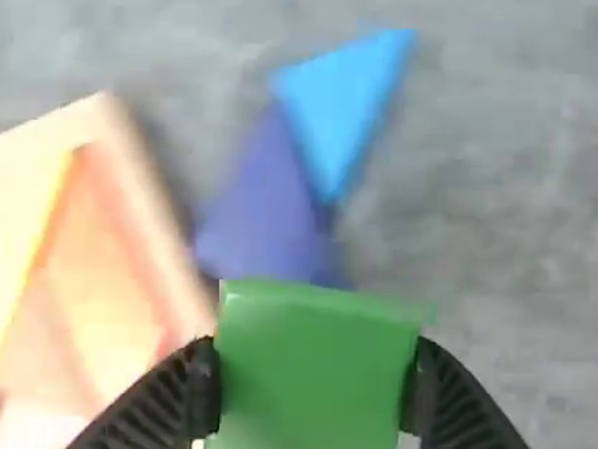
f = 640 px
<question>Not the pixel distance, the real one: how far is the spot at column 98, row 134 from the spot at column 380, row 0 (cm)? Number only.</question>
<answer>7.5</answer>
<question>From this vantage point, how far off is the spot at column 425, row 298 (cm)? Number only.</question>
<answer>16.5</answer>
<question>Tell me if the spot at column 98, row 134 is beyond 10 centimeters from the camera. True or false?</question>
<answer>true</answer>
<question>What is the depth value of the spot at column 137, row 42 (cm)? Number only.</question>
<answer>16.4</answer>
<question>How far back from the lens is the spot at column 64, row 310 (cm)? Number only.</question>
<answer>16.1</answer>
<question>What distance is the spot at column 380, row 0 from the camera at (cm)? Number only.</question>
<answer>16.0</answer>
<question>Where along the depth axis is the spot at column 585, row 64, counting from the camera (cm)? Number only.</question>
<answer>15.7</answer>
